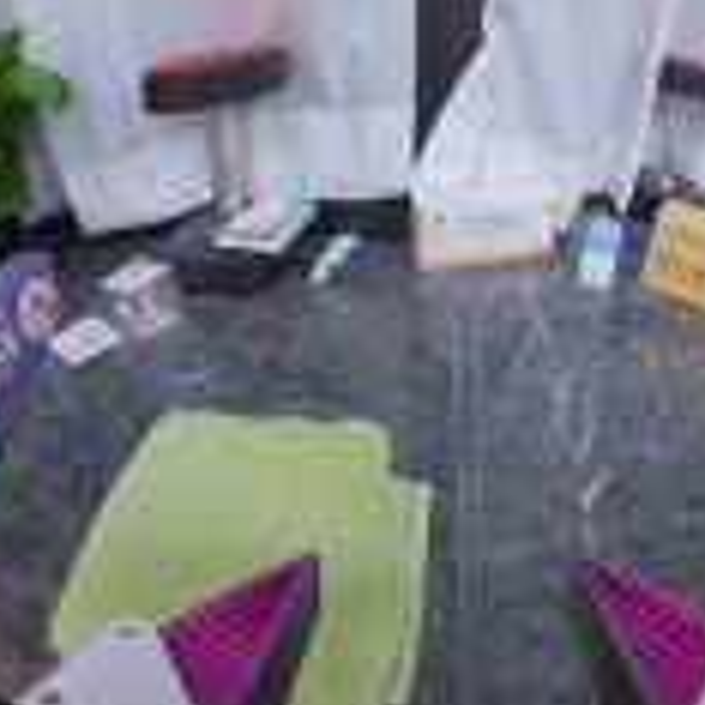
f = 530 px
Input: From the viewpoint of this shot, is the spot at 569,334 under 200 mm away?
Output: No
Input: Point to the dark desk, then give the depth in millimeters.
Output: 617,448, 373 mm
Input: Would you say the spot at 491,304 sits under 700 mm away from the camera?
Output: Yes
